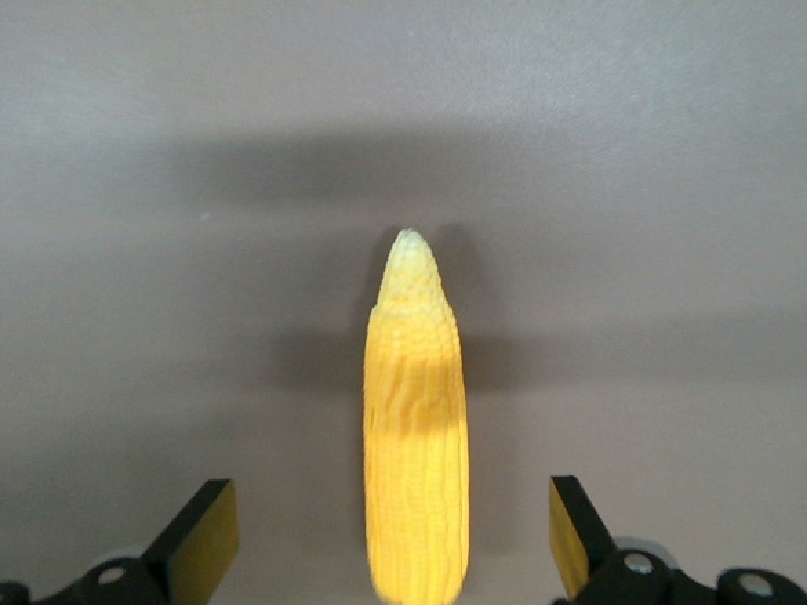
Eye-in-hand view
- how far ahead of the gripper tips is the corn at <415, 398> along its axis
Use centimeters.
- 5.6 cm
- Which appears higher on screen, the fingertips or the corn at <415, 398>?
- the corn at <415, 398>
